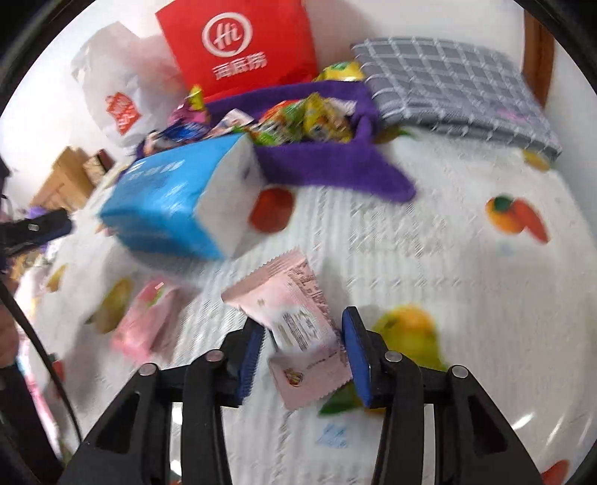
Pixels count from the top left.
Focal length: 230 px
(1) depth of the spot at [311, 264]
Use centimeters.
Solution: Estimated at 15.3 centimeters.
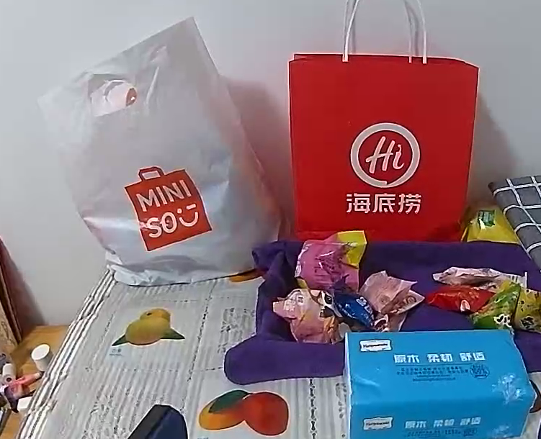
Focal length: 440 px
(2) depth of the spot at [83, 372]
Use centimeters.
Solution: Estimated at 43.9 centimeters.
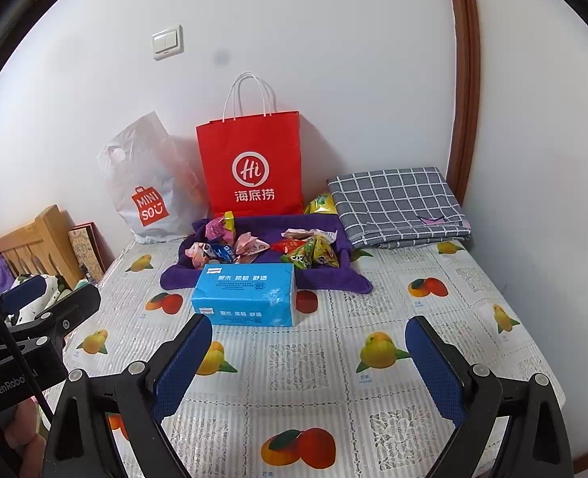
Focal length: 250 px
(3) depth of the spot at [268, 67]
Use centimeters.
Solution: Estimated at 49.7 centimeters.
